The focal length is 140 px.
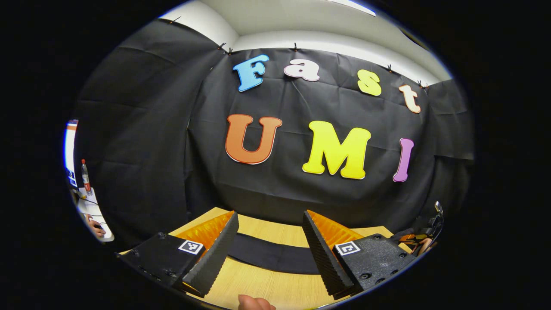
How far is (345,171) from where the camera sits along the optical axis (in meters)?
0.62

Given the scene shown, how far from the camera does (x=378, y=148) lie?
0.56 meters

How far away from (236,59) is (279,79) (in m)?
0.49

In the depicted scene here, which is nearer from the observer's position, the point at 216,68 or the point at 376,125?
the point at 376,125

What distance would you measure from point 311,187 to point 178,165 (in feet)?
2.69

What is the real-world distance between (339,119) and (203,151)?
797 mm

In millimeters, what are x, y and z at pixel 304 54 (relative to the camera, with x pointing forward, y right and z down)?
(681, 210, -801)

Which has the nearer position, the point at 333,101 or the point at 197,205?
the point at 333,101

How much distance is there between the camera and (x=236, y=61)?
80.1 cm

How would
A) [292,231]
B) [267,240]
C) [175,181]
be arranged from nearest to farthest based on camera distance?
[267,240] < [292,231] < [175,181]

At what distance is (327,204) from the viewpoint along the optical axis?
2.072 ft

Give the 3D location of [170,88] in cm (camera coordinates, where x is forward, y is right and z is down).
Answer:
(58.7, -66.4, -50.6)

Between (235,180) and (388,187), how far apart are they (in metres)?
0.83

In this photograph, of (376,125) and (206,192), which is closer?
(376,125)

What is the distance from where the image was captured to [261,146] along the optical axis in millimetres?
703

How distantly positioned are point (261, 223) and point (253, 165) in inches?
13.81

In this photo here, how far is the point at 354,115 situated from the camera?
614mm

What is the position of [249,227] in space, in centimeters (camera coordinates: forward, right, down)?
(58.3, -11.7, 38.7)

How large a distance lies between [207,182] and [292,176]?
51.8cm

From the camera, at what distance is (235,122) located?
0.75m

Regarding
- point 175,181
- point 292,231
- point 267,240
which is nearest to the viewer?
point 267,240

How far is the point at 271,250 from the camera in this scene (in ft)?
1.35

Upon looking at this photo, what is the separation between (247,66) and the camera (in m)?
0.78
